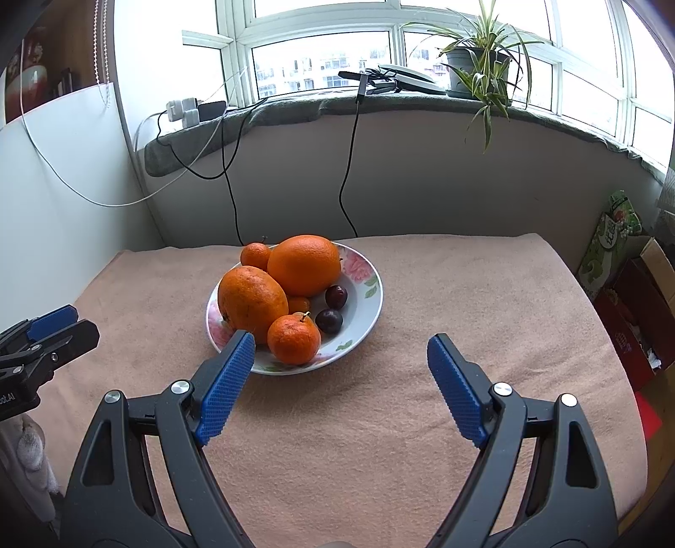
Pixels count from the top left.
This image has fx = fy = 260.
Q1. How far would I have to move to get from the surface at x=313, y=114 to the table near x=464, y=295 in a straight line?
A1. About 35.8 cm

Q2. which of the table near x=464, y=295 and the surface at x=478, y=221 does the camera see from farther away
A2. The surface at x=478, y=221

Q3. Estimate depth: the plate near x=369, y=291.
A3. About 24.8 cm

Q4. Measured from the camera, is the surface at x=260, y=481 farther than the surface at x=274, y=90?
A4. Nope

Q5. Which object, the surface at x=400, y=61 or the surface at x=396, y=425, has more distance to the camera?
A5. The surface at x=400, y=61

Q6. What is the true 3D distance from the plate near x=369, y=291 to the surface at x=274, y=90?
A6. About 119.4 cm

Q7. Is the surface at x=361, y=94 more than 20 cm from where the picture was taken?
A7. Yep

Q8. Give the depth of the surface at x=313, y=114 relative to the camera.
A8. About 38.1 cm

